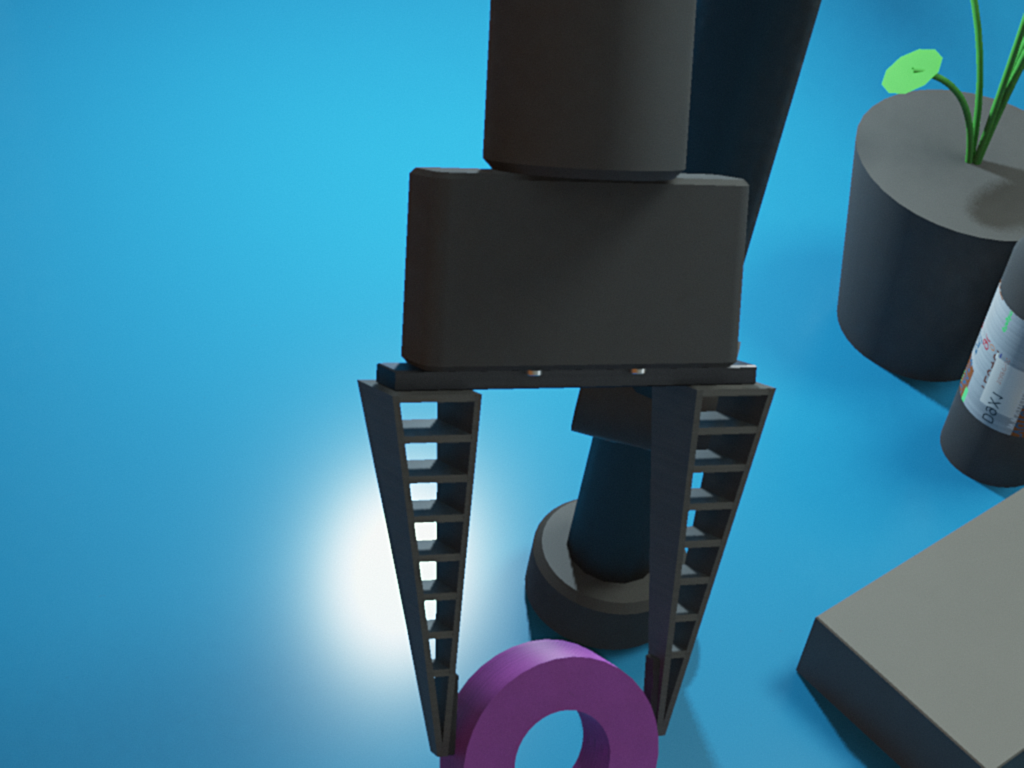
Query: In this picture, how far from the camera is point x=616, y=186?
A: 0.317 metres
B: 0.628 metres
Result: B: 0.628 metres
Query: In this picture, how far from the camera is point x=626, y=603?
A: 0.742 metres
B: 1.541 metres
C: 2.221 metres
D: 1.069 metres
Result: D: 1.069 metres
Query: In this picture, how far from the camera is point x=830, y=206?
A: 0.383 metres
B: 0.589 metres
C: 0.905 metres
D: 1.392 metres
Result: D: 1.392 metres
